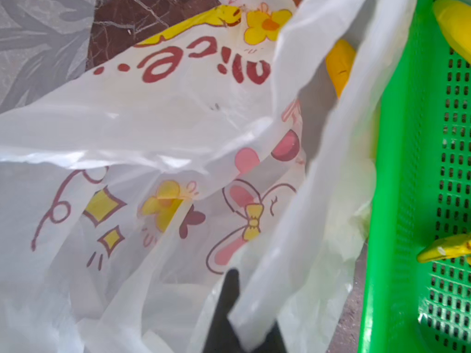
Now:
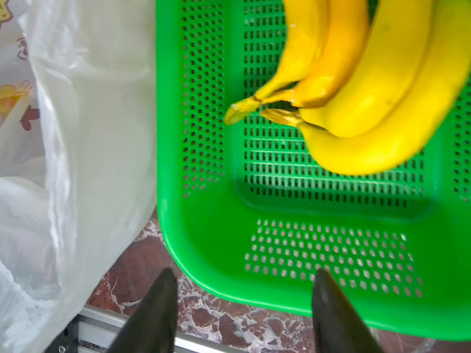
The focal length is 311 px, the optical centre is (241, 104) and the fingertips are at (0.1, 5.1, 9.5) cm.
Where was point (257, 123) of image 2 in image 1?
[453, 264]
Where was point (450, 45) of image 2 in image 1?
out of view
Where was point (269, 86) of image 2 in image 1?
out of view
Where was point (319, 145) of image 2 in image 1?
out of view
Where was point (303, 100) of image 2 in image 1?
out of view
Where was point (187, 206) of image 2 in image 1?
out of view
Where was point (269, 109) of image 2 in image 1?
out of view
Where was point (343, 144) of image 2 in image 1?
out of view
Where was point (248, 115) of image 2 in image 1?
[449, 258]
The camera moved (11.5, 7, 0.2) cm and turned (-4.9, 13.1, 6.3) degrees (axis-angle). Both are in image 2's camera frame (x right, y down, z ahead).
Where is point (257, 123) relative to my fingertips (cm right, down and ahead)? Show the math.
Match in image 1: (453, 264)
Lens distortion: small
Corrected for the turn = (453, 264) rotated by (4.9, -13.1, -6.3) degrees = (369, 199)
Shift in x = 369 - 257 = 112 px
Pixels from centre = 369 - 241 = 128 px
Depth = (focal length * move right - pixels from centre * move ahead) / shift = (311 * 11.5 - 128 * 0.2) / 112 = (3576.5 - 25.6) / 112 = 3550.9 / 112 = 31.7 cm
Right of the camera ≈ 1.7 cm
Down from the camera ≈ 1.8 cm
From the fingertips = (right, down, depth) - fingertips = (1.7, 1.8, 31.7) - (0.1, 5.1, 9.5) = (1.6, -3.3, 22.2) cm
Would closing now pinch that exact spot? no
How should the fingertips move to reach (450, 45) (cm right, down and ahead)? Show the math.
Match in image 1: out of view, so can't triangulate
Estimated depth ≈ 19.8 cm
Right of the camera ≈ 13.4 cm
Down from the camera ≈ -3.5 cm
From the fingertips = (right, down, depth) - fingertips = (13.4, -3.5, 19.8) - (0.1, 5.1, 9.5) = (13.3, -8.6, 10.3) cm
Would closing now pinch that exact spot? no
